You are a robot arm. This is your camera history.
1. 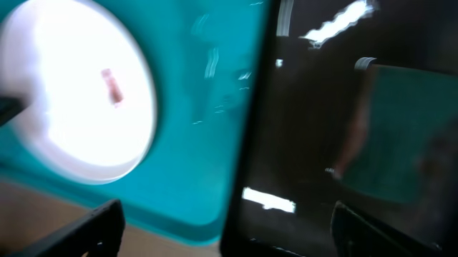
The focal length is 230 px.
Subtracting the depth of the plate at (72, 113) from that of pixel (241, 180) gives -3.4 centimeters.
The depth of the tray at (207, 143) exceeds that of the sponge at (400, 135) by 6.5 centimeters.
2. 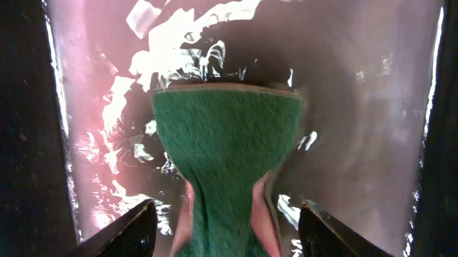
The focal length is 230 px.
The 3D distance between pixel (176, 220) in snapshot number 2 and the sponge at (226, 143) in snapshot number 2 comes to 5.9 centimeters.
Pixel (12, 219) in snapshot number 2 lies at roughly 9.2 centimeters from the camera.
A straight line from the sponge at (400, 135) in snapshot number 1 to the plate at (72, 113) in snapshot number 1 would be 31.1 centimeters long.
